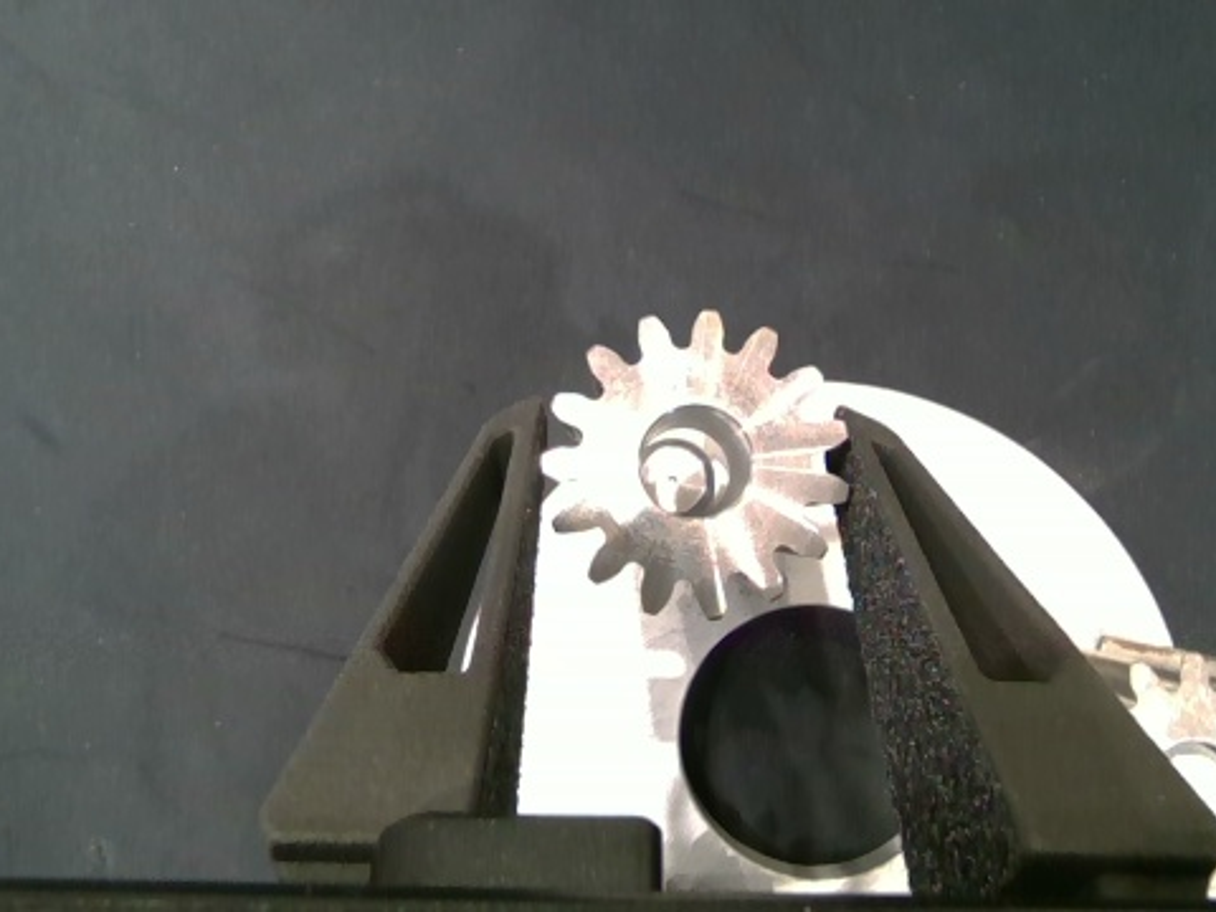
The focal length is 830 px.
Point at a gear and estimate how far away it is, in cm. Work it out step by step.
Pixel: (695, 477)
Opposite edges: (543, 464), (822, 464)
Span in pixels = 822 − 543 = 279 px
Real span ≈ 3.6 cm
Distance = focal length × real span / span in pixels = 830 × 3.6 / 279 = 10.7 cm
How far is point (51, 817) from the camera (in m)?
0.173
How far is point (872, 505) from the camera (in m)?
0.101
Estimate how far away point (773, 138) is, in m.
0.180
